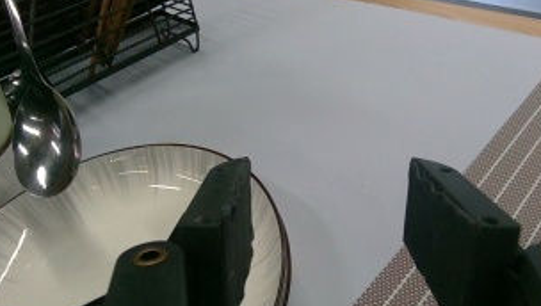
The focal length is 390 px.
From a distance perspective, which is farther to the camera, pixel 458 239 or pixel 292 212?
pixel 292 212

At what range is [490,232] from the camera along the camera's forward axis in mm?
67

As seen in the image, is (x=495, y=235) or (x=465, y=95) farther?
(x=465, y=95)

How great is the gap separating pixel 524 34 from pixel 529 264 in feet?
1.21

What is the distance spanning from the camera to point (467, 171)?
23.9cm

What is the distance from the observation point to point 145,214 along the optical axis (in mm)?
242

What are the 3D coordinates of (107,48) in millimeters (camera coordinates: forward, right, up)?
(371, -150, 96)

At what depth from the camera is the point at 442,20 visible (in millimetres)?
394

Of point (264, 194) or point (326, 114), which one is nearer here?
point (264, 194)

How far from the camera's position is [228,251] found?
0.254 ft

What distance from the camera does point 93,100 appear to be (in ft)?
1.28

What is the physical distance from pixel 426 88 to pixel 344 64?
0.08 m

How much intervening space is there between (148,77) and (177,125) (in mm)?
102

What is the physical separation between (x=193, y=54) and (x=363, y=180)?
0.26 m

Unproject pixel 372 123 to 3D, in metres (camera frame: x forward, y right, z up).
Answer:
(0.291, 0.078, 0.022)

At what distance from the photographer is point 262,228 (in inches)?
7.90

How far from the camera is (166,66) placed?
41.8cm

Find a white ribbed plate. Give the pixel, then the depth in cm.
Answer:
(98, 255), 22.8 cm

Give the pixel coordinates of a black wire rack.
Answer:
(111, 22)
